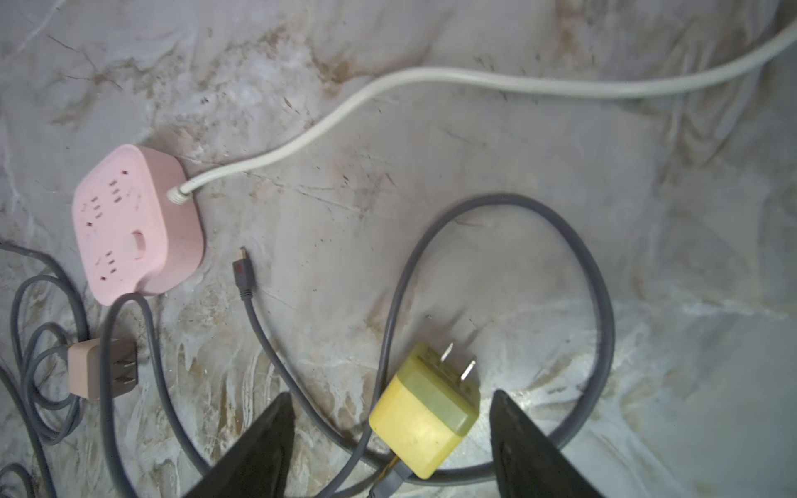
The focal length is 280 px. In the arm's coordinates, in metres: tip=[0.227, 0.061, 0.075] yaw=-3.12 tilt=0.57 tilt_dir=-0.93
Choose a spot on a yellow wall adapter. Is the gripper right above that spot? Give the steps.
Yellow wall adapter: pixel (424, 414)
Where the gripper would land: (430, 351)
Gap right in the image ~ -0.001 m
Gap up in the image ~ -0.026 m
Image right, in the arm's axes = (cos(yaw), sin(yaw)) = (cos(-3.12), sin(-3.12)) = (-1.000, -0.022)
Image up, in the arm's axes = (-sin(yaw), cos(yaw)) = (0.022, -1.000)
Move = gap right * image right + gap up * image up = -0.001 * (-1.000, -0.022) + (-0.026) * (0.022, -1.000) = (0.000, 0.026) m
Goal = tip + move = (0.227, 0.061) + (0.000, 0.026) = (0.227, 0.087) m
Distance to move = sqrt(0.000**2 + 0.026**2) = 0.026 m
Lined up (within 0.02 m)? 0.026 >= 0.02, so no
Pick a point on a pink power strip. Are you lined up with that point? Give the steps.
Pink power strip: pixel (134, 224)
Where the gripper would land: (430, 351)
Gap right in the image ~ -0.207 m
Gap up in the image ~ 0.063 m
Image right, in the arm's axes = (cos(yaw), sin(yaw)) = (cos(-3.12), sin(-3.12)) = (-1.000, -0.022)
Image up, in the arm's axes = (-sin(yaw), cos(yaw)) = (0.022, -1.000)
Move = gap right * image right + gap up * image up = -0.207 * (-1.000, -0.022) + 0.063 * (0.022, -1.000) = (0.208, -0.058) m
Goal = tip + move = (0.227, 0.061) + (0.208, -0.058) = (0.435, 0.003) m
Distance to move = sqrt(0.208**2 + (-0.058)**2) = 0.216 m
Lined up (within 0.02 m)? 0.216 >= 0.02, so no
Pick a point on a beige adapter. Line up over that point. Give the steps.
Beige adapter: pixel (88, 368)
Where the gripper would land: (430, 351)
Gap right in the image ~ -0.270 m
Gap up in the image ~ -0.041 m
Image right, in the arm's axes = (cos(yaw), sin(yaw)) = (cos(-3.12), sin(-3.12)) = (-1.000, -0.022)
Image up, in the arm's axes = (-sin(yaw), cos(yaw)) = (0.022, -1.000)
Move = gap right * image right + gap up * image up = -0.270 * (-1.000, -0.022) + (-0.041) * (0.022, -1.000) = (0.269, 0.047) m
Goal = tip + move = (0.227, 0.061) + (0.269, 0.047) = (0.496, 0.108) m
Distance to move = sqrt(0.269**2 + 0.047**2) = 0.273 m
Already lined up (within 0.02 m)? 0.273 >= 0.02, so no
